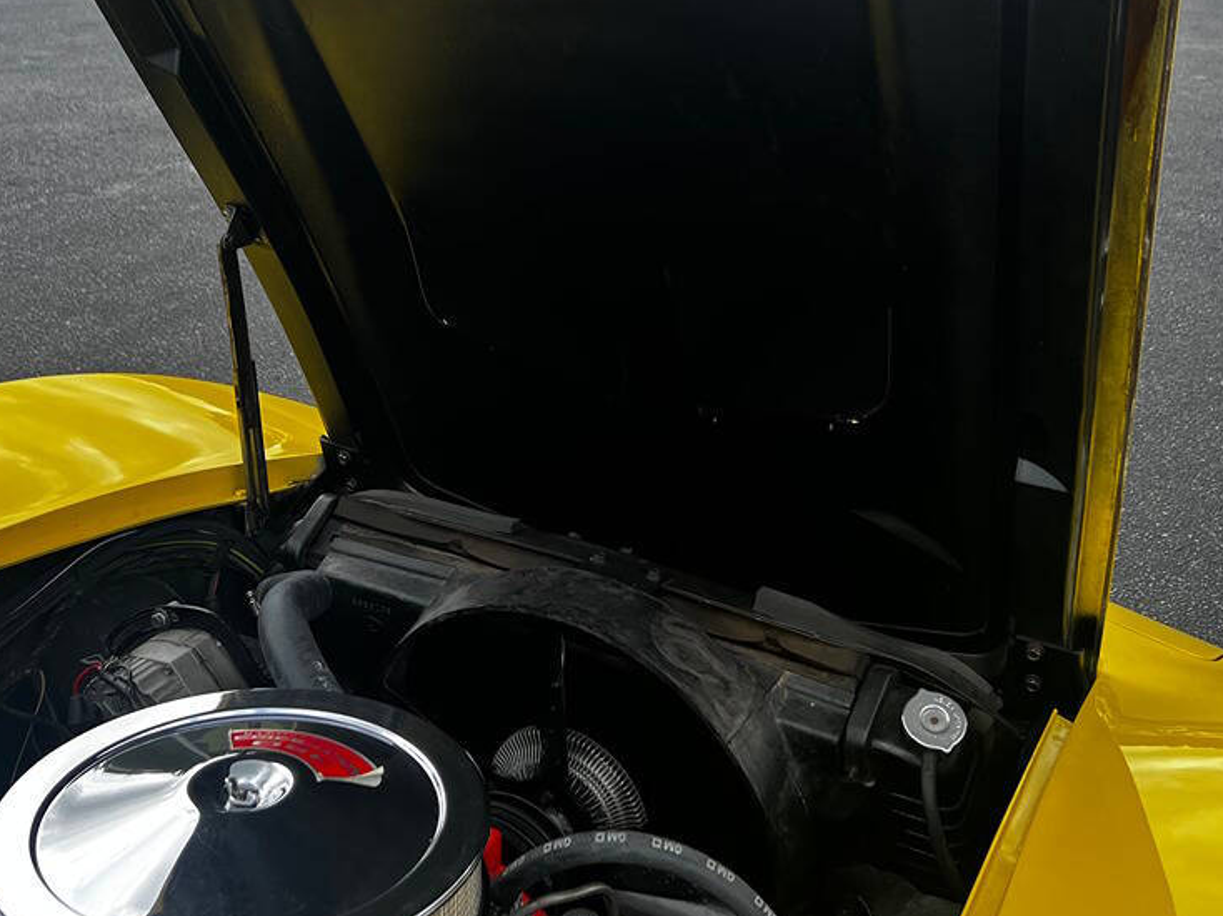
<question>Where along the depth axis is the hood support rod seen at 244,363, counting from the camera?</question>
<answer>203.9 centimetres</answer>
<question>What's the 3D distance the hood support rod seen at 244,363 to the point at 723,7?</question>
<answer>58.7 centimetres</answer>
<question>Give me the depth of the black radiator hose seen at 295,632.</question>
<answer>198.7 centimetres</answer>
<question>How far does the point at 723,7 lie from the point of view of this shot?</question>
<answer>186.1 centimetres</answer>
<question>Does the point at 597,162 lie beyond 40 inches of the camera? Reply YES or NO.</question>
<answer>YES</answer>
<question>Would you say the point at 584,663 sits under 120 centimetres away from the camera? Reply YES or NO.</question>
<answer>NO</answer>
